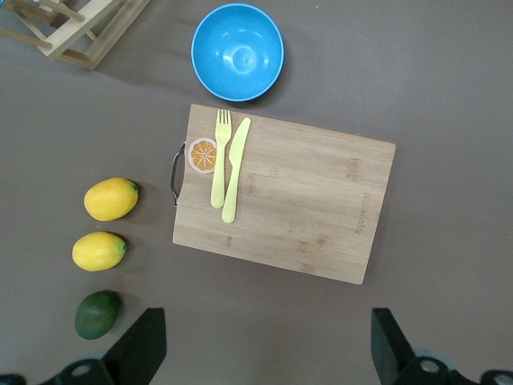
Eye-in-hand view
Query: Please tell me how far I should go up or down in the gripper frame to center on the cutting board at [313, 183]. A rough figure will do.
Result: up: 3cm
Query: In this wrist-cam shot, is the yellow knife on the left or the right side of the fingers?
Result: left
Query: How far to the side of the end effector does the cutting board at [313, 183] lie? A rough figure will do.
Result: right: 4cm
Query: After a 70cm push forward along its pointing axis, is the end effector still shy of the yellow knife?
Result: nope
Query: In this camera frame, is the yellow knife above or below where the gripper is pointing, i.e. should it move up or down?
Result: up
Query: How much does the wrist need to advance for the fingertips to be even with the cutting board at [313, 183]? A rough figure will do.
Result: 40cm
